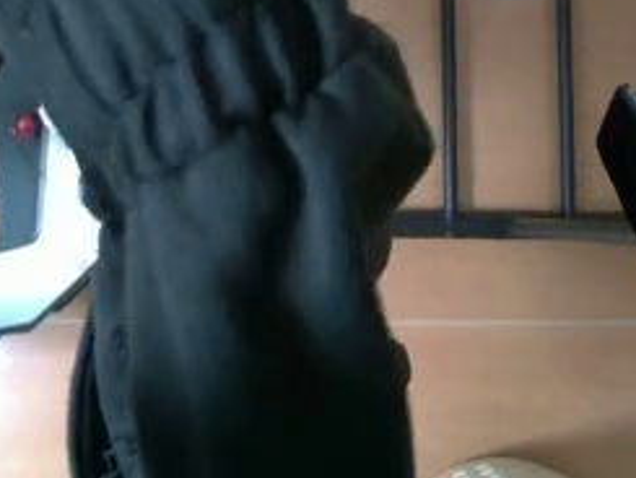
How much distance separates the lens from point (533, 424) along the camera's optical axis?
4.045 ft

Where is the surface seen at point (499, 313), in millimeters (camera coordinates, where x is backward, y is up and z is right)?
(-1219, -102, 252)

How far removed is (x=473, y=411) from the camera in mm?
1223

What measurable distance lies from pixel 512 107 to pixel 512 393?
1.327ft

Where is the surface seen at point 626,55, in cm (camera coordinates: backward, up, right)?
(-122.0, 26.5, 44.1)

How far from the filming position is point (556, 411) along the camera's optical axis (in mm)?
1235

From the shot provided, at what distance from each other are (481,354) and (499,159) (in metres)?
0.28

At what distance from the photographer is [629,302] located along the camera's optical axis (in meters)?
1.24

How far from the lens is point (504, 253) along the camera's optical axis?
121.6cm

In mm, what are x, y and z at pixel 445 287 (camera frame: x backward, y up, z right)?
(-1209, -65, 175)

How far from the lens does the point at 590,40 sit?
1.21m

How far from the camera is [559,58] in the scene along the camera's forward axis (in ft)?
3.96

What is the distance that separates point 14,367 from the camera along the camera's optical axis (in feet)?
3.89

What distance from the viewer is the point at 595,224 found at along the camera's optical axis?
1222mm
